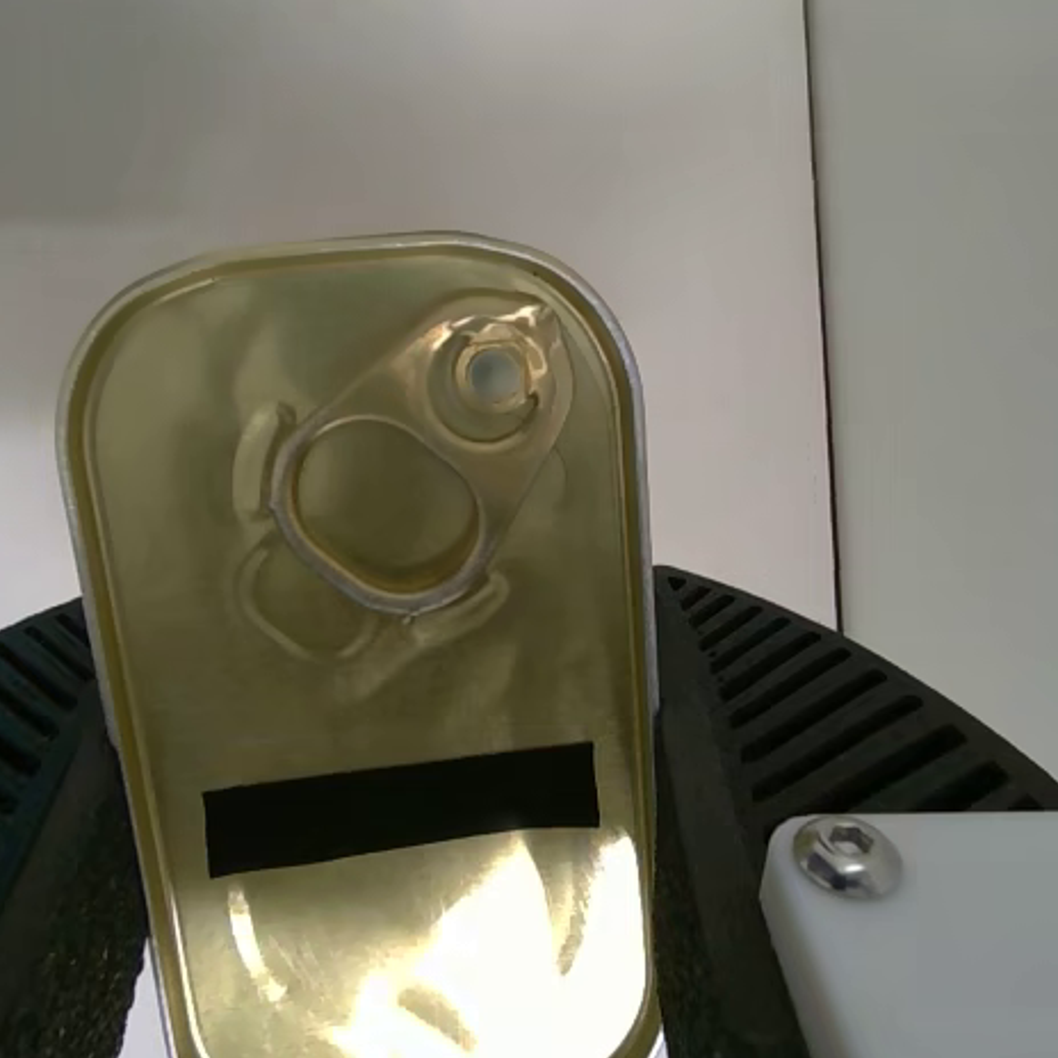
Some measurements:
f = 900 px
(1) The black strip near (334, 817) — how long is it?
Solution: 3.8 centimetres
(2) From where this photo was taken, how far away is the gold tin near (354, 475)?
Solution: 8.3 centimetres
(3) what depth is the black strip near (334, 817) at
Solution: 8.7 centimetres
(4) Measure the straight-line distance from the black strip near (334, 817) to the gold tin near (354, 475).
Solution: 3.4 centimetres
